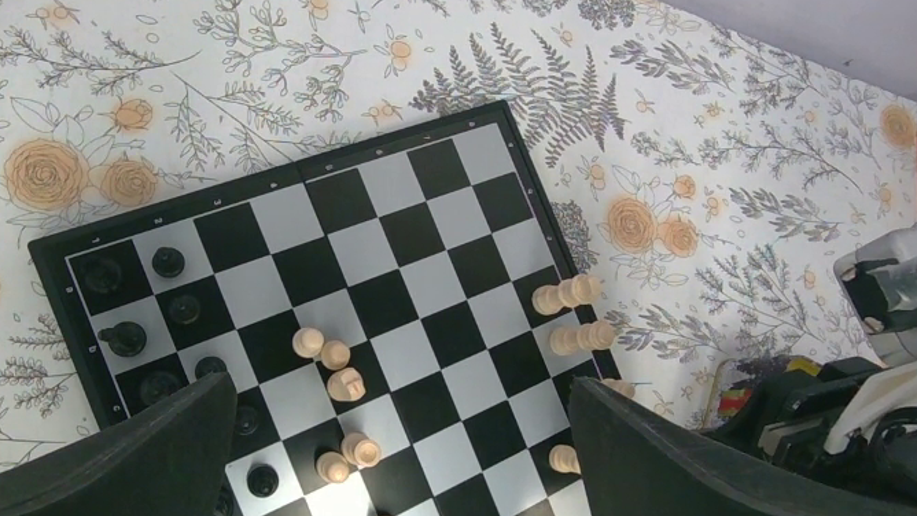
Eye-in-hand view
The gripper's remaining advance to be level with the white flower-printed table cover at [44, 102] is 207 millimetres.
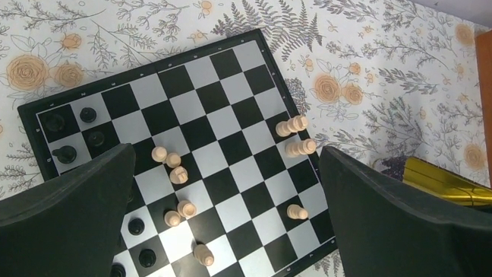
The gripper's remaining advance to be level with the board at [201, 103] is 163 millimetres.
